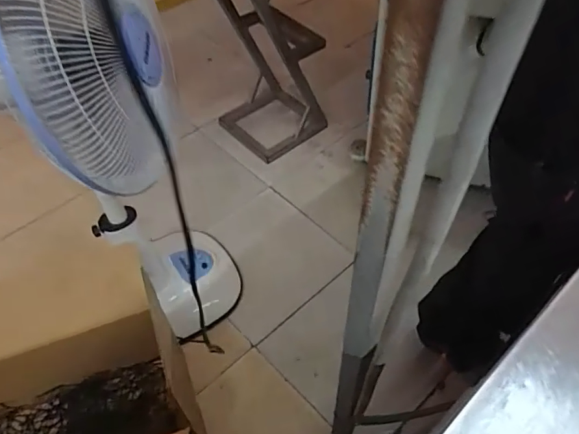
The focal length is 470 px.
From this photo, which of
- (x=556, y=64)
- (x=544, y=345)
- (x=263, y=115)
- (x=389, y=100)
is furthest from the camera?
(x=263, y=115)

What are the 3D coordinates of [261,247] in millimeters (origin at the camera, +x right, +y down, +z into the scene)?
(-86, 106, 1590)

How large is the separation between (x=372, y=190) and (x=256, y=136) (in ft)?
4.826

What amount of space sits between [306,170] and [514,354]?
4.401 feet

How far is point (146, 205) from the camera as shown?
1.324m

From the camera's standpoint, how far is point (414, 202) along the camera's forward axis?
32.5 cm

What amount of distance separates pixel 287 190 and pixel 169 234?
0.458 m

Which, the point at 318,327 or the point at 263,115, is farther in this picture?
the point at 263,115

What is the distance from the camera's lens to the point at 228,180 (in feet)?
5.592

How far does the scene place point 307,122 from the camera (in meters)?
1.721

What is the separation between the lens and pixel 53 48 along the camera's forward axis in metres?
0.600

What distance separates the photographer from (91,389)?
1143mm

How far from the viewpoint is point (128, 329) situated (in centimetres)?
107.9

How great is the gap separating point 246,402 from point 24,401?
0.509m

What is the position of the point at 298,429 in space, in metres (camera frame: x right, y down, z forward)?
(0.027, 0.520, 1.132)

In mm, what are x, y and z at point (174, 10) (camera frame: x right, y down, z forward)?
(-505, -920, 2215)

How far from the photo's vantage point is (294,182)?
168.4 centimetres

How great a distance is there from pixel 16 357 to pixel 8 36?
2.314ft

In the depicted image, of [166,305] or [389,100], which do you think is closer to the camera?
[389,100]

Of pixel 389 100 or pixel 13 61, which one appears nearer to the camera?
pixel 389 100

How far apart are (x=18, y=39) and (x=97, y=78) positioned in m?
0.104

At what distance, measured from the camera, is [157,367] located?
1213 millimetres

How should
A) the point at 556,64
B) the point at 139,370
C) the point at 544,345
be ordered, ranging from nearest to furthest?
the point at 544,345 < the point at 556,64 < the point at 139,370
